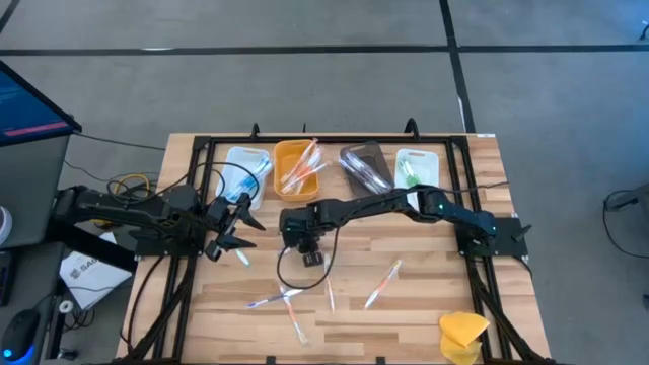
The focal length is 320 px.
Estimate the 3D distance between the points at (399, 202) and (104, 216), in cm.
74.2
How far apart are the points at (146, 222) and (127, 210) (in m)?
0.107
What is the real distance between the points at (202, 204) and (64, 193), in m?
0.340
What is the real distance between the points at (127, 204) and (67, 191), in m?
0.163
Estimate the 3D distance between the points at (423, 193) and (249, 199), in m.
0.437
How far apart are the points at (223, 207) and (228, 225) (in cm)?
7.3
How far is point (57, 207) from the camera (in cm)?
77.7
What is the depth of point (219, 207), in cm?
74.0
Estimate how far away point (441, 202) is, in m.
0.772
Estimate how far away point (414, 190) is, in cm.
80.0
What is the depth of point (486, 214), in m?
0.909
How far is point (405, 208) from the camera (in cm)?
74.5
